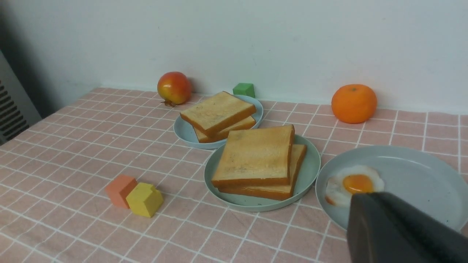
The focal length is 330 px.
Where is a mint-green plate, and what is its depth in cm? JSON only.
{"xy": [242, 203], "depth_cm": 48.7}
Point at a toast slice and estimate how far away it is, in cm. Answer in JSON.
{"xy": [256, 156], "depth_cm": 50.4}
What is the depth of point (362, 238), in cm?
8.6
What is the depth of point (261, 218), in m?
0.457
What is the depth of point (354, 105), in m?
0.574
